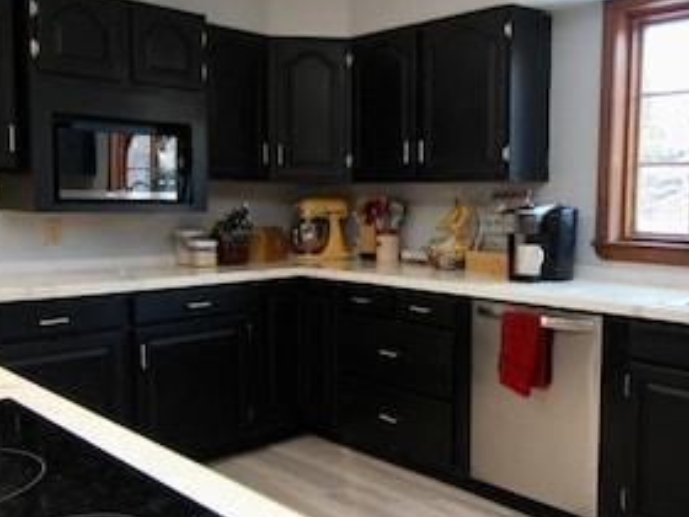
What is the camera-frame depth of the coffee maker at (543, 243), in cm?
317.4
